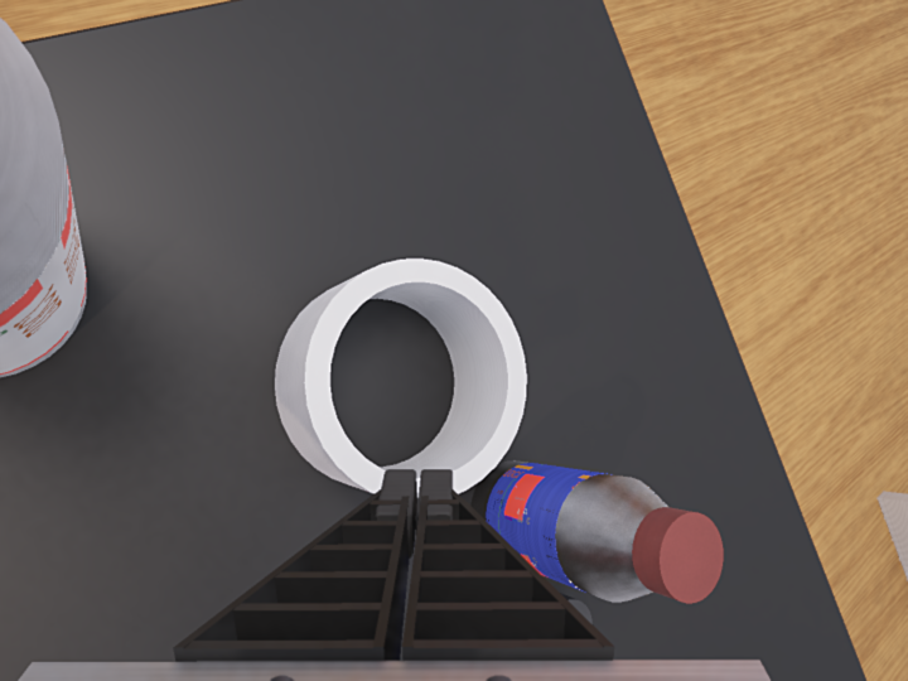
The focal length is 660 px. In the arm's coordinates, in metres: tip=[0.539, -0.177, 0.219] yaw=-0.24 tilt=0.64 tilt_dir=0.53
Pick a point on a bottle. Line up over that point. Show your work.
Bottle: at (600, 532)
Where the gripper would land if lowered vertically: (302, 456)
Offset right in the picture ≈ 0.086 m
Offset up in the picture ≈ -0.025 m
Picture right, in the arm's axes = (cos(yaw), sin(yaw)) = (cos(-0.24), sin(-0.24)) = (0.971, -0.238)
Picture up, in the arm's axes = (-sin(yaw), cos(yaw)) = (0.238, 0.971)
Move = offset right · picture right + offset up · picture up = 0.086 · (0.971, -0.238) + (-0.025) · (0.238, 0.971) = (0.078, -0.045) m
Goal = tip + move = (0.539, -0.177) + (0.078, -0.045) = (0.617, -0.222) m
Length of the move = √(0.078² + (-0.045)²) = 0.090 m
Already lined up (within 0.02 m)? 0.090 ≥ 0.02, so no
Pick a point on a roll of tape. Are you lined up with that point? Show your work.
Roll of tape: at (472, 356)
Where the gripper would land if lowered vertically: (302, 456)
Offset right in the picture ≈ 0.071 m
Offset up in the picture ≈ 0.042 m
Picture right, in the arm's axes = (cos(yaw), sin(yaw)) = (cos(-0.24), sin(-0.24)) = (0.971, -0.238)
Picture up, in the arm's axes = (-sin(yaw), cos(yaw)) = (0.238, 0.971)
Move = offset right · picture right + offset up · picture up = 0.071 · (0.971, -0.238) + 0.042 · (0.238, 0.971) = (0.079, 0.024) m
Goal = tip + move = (0.539, -0.177) + (0.079, 0.024) = (0.618, -0.153) m
Length of the move = √(0.079² + 0.024²) = 0.083 m
Lined up (within 0.02 m)? 0.083 ≥ 0.02, so no
